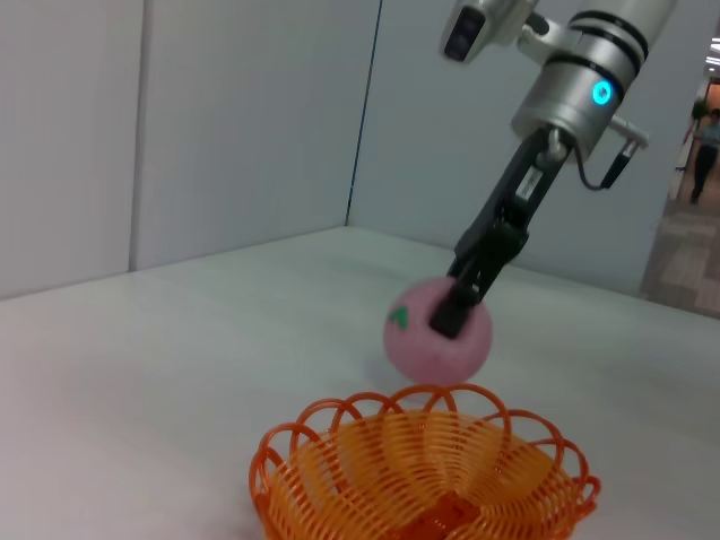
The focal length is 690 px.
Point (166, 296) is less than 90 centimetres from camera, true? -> yep
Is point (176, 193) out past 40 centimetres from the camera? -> yep
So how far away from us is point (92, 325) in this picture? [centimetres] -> 46.8 centimetres
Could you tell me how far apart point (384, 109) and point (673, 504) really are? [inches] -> 23.1 inches
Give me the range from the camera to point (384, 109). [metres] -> 0.840 metres
